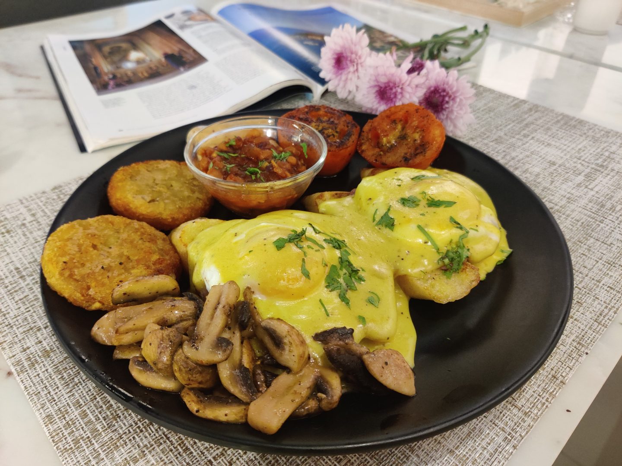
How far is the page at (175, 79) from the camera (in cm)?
48.3
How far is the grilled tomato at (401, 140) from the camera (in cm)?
32.7
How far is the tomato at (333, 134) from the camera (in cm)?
32.5
